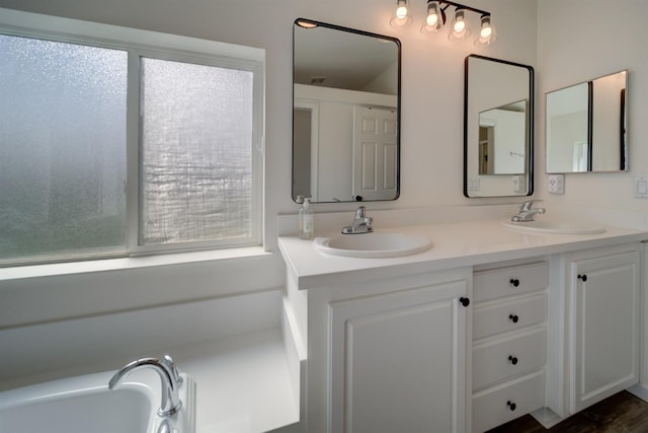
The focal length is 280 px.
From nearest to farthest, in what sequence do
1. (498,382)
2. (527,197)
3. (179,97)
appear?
(498,382) → (179,97) → (527,197)

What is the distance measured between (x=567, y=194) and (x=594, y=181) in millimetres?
161

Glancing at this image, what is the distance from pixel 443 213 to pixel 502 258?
0.66 meters

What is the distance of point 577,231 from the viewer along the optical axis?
1269 millimetres

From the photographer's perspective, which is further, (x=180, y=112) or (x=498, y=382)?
(x=180, y=112)

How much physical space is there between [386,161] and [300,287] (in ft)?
3.24

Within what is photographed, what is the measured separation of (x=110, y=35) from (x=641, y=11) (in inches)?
100

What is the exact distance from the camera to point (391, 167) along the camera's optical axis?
1535 mm

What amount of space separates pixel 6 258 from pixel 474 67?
8.38 feet

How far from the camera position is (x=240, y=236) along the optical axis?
148cm

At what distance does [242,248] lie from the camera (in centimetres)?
145

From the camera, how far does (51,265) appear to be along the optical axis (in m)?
1.18

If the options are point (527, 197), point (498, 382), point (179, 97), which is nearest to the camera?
point (498, 382)

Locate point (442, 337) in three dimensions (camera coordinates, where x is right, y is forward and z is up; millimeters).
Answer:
(419, 979, -424)

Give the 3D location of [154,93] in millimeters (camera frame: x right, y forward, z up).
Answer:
(-804, 1317, 581)

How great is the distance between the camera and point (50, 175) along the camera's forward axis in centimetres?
119

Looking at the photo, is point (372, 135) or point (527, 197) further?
point (527, 197)

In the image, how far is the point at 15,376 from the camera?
104 centimetres

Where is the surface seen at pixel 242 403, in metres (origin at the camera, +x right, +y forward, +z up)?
(-0.28, 0.96, -0.64)

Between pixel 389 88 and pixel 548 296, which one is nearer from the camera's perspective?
pixel 548 296

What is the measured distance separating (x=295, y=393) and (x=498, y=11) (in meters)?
2.40

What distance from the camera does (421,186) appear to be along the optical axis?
5.34 feet

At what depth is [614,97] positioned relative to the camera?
4.93 ft
